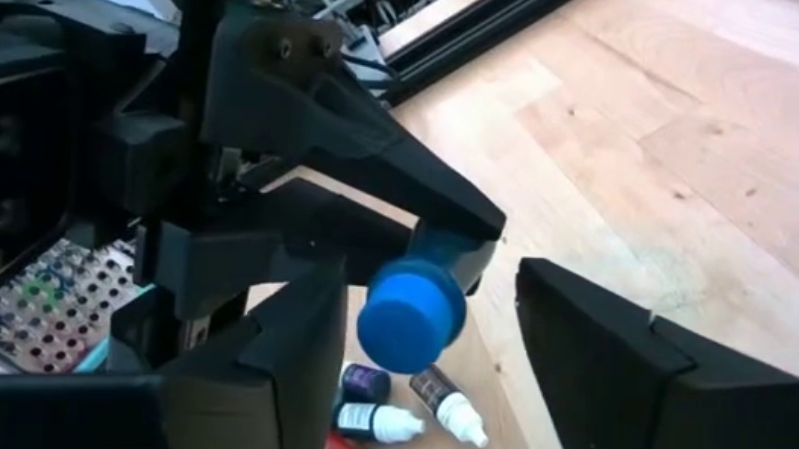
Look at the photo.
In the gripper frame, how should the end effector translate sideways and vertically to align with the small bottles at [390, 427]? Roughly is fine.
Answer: Left by 1 centimetre, then down by 14 centimetres.
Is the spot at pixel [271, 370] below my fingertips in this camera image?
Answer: Yes.
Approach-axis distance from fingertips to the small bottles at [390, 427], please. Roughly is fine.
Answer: Approximately 9 centimetres.
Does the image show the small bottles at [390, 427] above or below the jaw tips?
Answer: The small bottles at [390, 427] appears below the jaw tips in the image.
